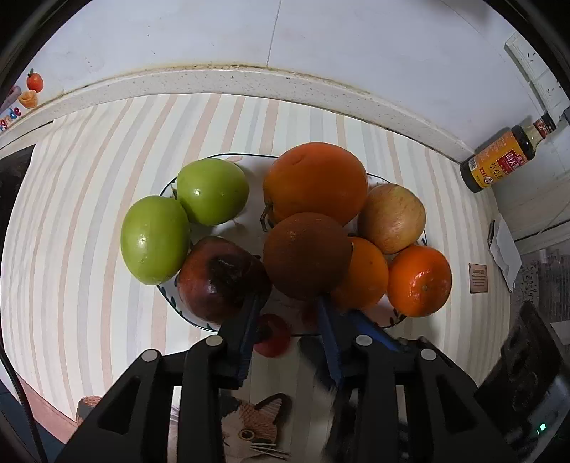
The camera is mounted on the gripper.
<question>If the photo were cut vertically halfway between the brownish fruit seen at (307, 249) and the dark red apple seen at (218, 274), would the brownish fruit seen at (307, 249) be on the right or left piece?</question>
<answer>Right.</answer>
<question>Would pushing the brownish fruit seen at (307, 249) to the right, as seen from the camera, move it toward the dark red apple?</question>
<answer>No.</answer>
